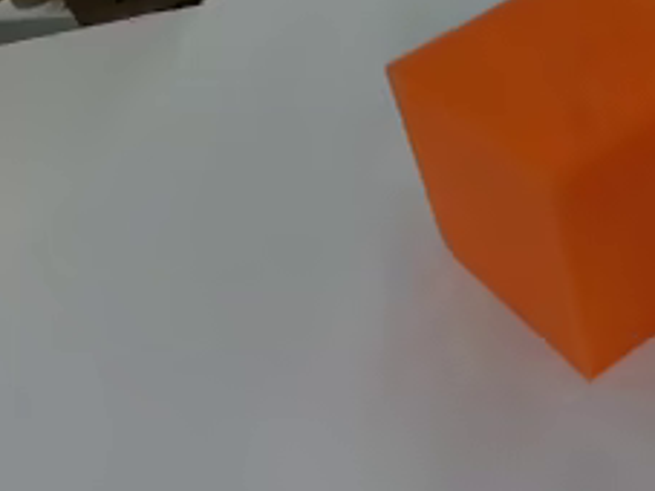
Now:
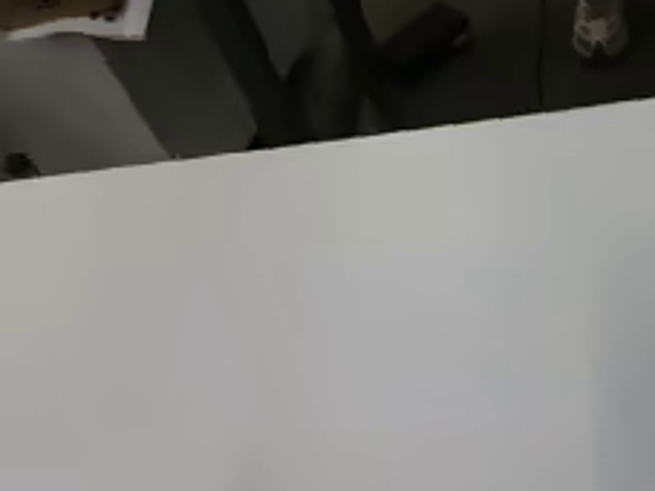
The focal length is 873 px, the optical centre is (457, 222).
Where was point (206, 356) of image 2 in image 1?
hidden
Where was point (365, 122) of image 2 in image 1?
hidden
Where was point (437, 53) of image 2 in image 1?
hidden
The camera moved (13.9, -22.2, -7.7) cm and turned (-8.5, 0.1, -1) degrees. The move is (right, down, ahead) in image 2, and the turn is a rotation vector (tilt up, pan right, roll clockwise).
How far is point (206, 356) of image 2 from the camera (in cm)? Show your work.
In image 1: hidden, so can't triangulate
Depth by eye ≈ 55.7 cm
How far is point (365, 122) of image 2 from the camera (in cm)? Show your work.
In image 1: hidden, so can't triangulate
Depth by eye ≈ 197.2 cm
